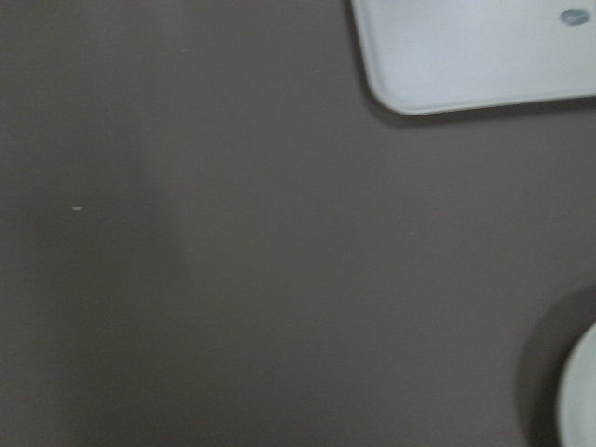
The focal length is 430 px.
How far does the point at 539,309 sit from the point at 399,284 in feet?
0.385

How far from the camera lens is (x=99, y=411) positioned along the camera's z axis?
32.3cm

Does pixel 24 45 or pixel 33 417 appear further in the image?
pixel 24 45

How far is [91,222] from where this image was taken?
33.9cm

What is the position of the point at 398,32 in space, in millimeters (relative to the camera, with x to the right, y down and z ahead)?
(86, -167, 373)

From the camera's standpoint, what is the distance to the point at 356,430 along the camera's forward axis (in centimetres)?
33.2

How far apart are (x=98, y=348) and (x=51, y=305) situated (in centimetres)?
4.9

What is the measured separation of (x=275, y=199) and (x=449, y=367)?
191 millimetres

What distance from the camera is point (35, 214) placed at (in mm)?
337

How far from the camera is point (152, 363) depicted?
0.330m

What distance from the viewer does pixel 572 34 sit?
1.259 feet

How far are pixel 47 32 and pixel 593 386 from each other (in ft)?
1.729

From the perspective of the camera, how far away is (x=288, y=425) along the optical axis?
0.330 meters

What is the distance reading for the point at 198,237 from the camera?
1.126ft

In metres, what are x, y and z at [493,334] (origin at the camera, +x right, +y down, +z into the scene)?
(0.156, 0.087, 0.347)

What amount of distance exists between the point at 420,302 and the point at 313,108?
0.181 m

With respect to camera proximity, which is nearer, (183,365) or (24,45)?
(183,365)

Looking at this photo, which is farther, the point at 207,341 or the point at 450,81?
the point at 450,81

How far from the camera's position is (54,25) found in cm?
35.6

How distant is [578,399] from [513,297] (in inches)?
3.58

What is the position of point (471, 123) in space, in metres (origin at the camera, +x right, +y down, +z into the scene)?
(0.147, -0.087, 0.368)
